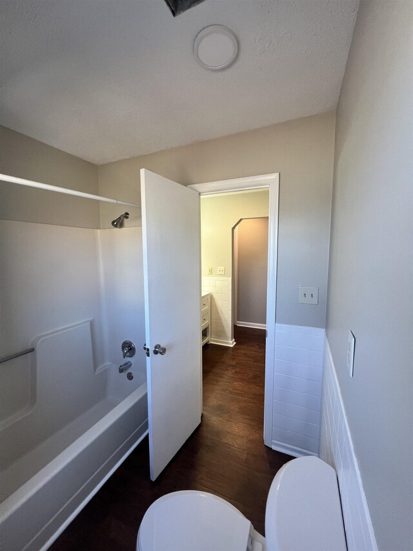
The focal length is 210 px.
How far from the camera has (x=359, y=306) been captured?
61 centimetres

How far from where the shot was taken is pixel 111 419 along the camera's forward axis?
1.45m

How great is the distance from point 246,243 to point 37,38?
3682 millimetres

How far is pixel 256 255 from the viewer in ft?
13.6

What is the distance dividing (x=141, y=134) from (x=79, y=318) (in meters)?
1.61

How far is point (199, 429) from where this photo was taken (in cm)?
183

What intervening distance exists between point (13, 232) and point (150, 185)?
1049 mm

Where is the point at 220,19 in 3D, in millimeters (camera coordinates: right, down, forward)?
(52, -950, 789)

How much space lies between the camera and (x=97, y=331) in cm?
206

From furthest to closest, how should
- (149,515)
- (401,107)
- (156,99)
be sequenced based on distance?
1. (156,99)
2. (149,515)
3. (401,107)

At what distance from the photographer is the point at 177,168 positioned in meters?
1.75

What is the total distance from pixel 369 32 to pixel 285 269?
110 cm

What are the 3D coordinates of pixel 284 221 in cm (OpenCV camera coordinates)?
(54, -37, 147)

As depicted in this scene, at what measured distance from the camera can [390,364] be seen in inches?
15.3

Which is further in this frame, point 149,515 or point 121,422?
point 121,422

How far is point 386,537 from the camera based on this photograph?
14.7 inches

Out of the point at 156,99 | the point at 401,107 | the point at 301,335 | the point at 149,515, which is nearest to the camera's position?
the point at 401,107

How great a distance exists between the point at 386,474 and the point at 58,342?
79.2 inches

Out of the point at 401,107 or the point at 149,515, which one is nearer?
the point at 401,107

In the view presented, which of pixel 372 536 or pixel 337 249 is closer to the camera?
pixel 372 536

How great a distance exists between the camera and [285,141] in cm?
142

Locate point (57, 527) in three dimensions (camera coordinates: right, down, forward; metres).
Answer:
(-0.79, 1.34, 1.13)

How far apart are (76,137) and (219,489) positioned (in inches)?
103
